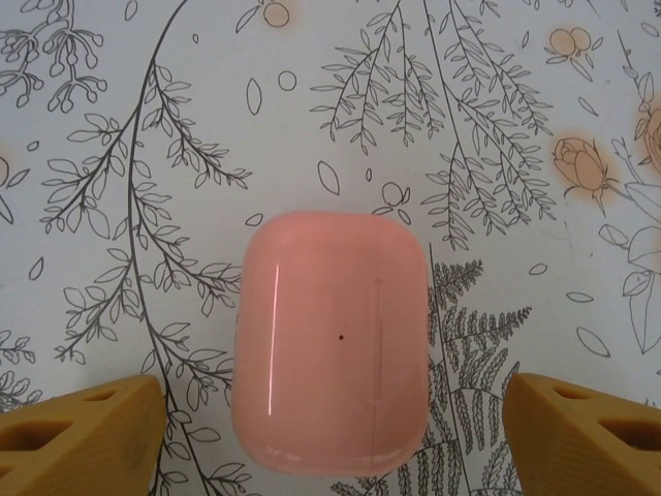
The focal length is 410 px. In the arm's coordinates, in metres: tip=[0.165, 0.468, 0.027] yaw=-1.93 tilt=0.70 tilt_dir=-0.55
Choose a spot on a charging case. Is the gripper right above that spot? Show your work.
Charging case: at (331, 346)
Where the gripper would land: (334, 395)
Offset right in the image ~ -0.002 m
Offset up in the image ~ 0.011 m
Image right, in the arm's axes = (cos(yaw), sin(yaw)) = (cos(-1.93), sin(-1.93)) = (-0.352, -0.936)
Image up, in the arm's axes = (-sin(yaw), cos(yaw)) = (0.936, -0.352)
Move = offset right * image right + offset up * image up = -0.002 * (-0.352, -0.936) + 0.011 * (0.936, -0.352) = (0.011, -0.002) m
Goal = tip + move = (0.165, 0.468) + (0.011, -0.002) = (0.176, 0.466) m
Length of the move = sqrt(0.011**2 + (-0.002)**2) = 0.011 m
Lined up (within 0.02 m)? 0.011 < 0.02, so yes
